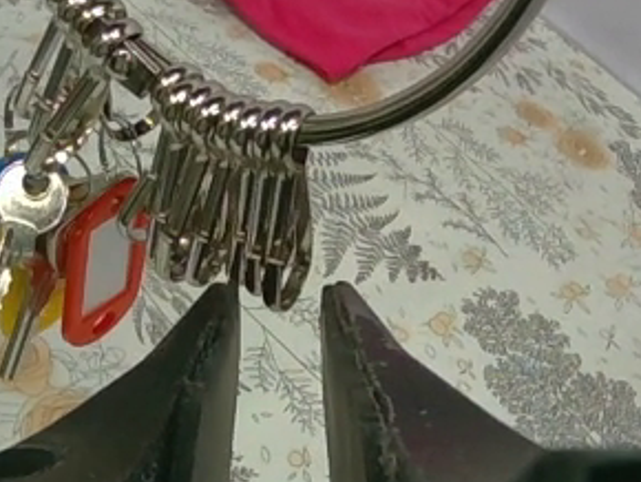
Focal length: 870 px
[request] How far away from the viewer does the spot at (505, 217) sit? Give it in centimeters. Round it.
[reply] Relative to the camera, the spot at (505, 217) sits at a depth of 54 cm.
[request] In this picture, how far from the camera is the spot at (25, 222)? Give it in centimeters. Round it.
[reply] The spot at (25, 222) is at a depth of 16 cm.
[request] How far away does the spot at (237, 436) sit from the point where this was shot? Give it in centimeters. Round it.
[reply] The spot at (237, 436) appears at a camera distance of 39 cm.
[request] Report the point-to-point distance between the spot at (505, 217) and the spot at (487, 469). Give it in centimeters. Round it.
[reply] The real-world distance between the spot at (505, 217) and the spot at (487, 469) is approximately 48 cm.
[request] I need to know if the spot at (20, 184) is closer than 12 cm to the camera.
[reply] Nope
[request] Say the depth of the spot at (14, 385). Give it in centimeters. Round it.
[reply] From where the picture was taken, the spot at (14, 385) is about 37 cm away.
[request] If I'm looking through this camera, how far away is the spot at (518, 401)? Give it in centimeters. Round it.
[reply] Along the camera's viewing axis, the spot at (518, 401) is 45 cm out.
